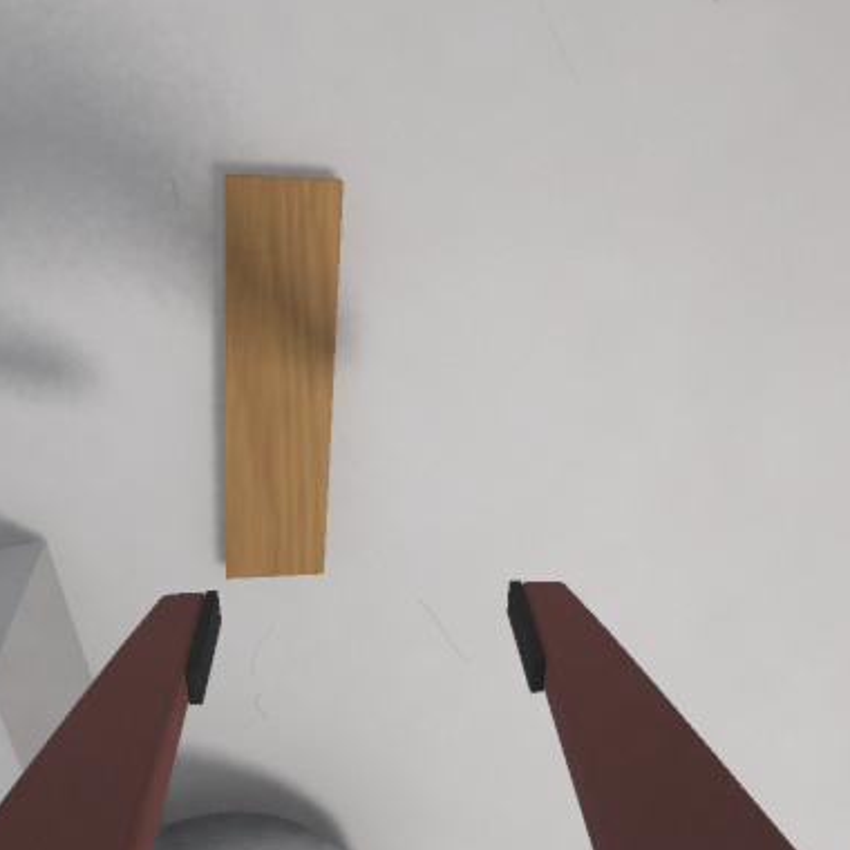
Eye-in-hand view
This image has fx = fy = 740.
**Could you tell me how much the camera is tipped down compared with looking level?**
61°.

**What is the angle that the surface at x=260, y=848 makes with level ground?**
72°.

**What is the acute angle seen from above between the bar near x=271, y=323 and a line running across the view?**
85°.

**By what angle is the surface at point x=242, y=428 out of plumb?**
90°.

